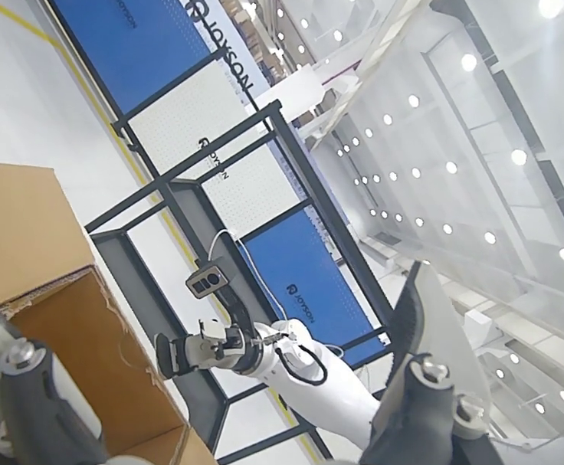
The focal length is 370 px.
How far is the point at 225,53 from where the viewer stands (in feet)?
9.806

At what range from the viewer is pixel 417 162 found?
20.959 feet

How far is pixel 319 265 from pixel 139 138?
189.5 centimetres

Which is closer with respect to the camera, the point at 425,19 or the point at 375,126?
the point at 425,19

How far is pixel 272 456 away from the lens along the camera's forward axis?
2523mm

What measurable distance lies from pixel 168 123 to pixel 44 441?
3.261 metres

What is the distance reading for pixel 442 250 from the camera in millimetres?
6767

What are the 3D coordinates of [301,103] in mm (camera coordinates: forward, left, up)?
(5505, -278, 1888)

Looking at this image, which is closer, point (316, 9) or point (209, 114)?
point (209, 114)

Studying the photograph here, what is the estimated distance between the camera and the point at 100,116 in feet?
9.685

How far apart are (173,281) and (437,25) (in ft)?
15.923

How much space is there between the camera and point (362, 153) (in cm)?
658.4

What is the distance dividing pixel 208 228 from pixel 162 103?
7.589 ft

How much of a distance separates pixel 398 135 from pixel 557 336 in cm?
383.8

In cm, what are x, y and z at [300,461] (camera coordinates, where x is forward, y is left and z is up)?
(287.3, -15.4, -184.2)

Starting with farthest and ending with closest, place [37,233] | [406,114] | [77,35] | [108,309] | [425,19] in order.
1. [406,114]
2. [425,19]
3. [77,35]
4. [108,309]
5. [37,233]

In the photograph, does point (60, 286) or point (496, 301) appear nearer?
point (60, 286)

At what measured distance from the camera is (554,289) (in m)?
5.933

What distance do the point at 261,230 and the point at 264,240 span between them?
0.096m

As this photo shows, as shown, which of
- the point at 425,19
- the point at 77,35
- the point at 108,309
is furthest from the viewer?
the point at 425,19

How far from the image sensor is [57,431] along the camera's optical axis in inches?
2.45

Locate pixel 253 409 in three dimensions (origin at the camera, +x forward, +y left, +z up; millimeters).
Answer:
(2678, 210, -1328)

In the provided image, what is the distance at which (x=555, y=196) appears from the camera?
5.395 metres
